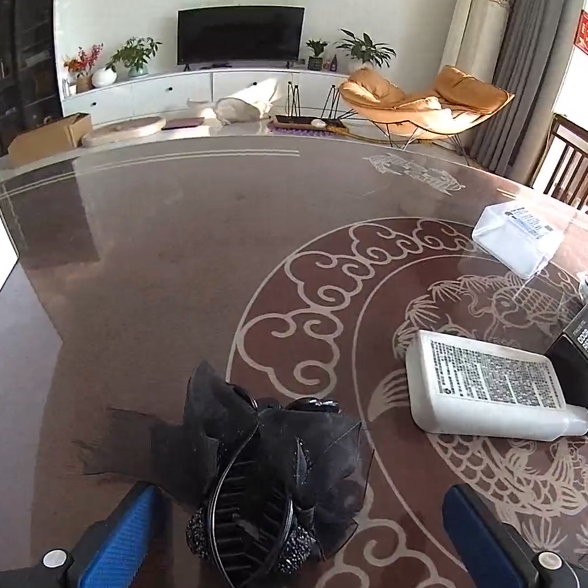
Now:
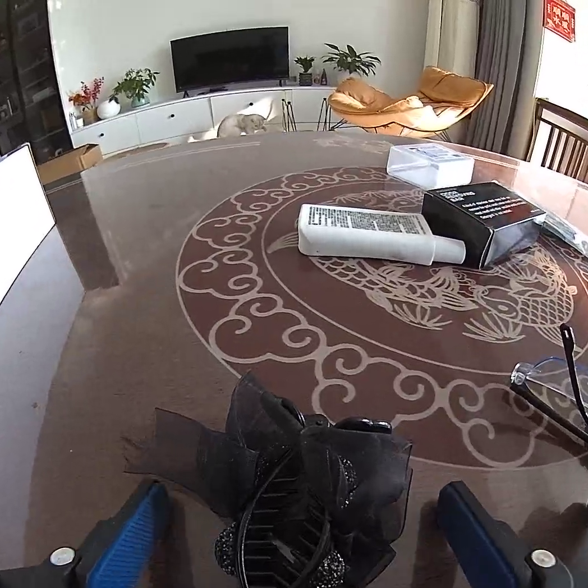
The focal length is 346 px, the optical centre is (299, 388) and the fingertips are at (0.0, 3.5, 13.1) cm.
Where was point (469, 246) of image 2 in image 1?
out of view
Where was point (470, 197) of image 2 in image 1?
out of view
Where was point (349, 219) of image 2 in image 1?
[479, 370]
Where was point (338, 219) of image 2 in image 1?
[466, 372]
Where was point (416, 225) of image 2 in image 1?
[549, 386]
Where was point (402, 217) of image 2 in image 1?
[532, 365]
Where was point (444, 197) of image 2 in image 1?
[577, 341]
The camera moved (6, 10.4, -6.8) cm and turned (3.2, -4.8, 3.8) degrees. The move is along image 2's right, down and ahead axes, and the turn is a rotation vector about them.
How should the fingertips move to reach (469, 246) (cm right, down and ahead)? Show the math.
Same point in image 1: out of view, so can't triangulate
Depth ≈ 19.2 cm
Right of the camera ≈ 11.1 cm
Down from the camera ≈ -9.3 cm
From the fingertips = (right, down, depth) - fingertips = (11.1, -9.3, 19.2) - (0.0, 3.5, 13.1) = (11.1, -12.8, 6.1) cm
Between the fingers? no
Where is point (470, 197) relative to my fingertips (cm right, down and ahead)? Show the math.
Same point in image 1: out of view, so can't triangulate
Depth ≈ 19.7 cm
Right of the camera ≈ 12.2 cm
Down from the camera ≈ -13.7 cm
From the fingertips = (right, down, depth) - fingertips = (12.2, -13.7, 19.7) - (0.0, 3.5, 13.1) = (12.2, -17.2, 6.6) cm
Between the fingers? no
